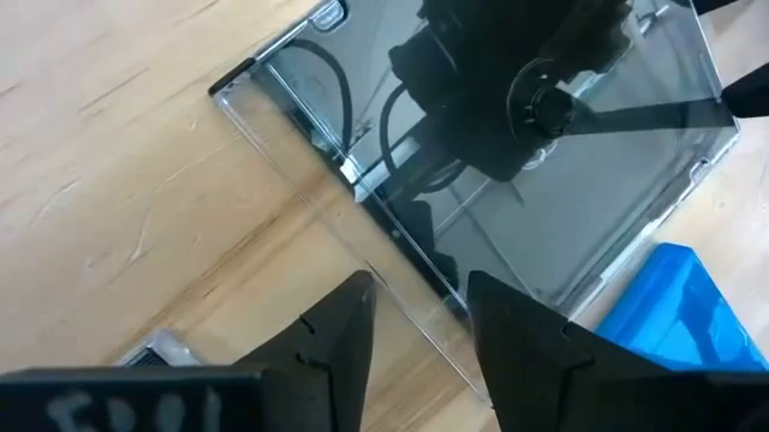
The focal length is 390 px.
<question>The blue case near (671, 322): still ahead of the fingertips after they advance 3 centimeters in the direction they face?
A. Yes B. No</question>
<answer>B. No</answer>
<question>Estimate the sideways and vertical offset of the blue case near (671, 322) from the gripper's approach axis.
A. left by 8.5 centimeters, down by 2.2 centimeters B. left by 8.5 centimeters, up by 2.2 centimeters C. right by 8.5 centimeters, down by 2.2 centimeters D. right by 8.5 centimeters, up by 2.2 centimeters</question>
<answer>C. right by 8.5 centimeters, down by 2.2 centimeters</answer>
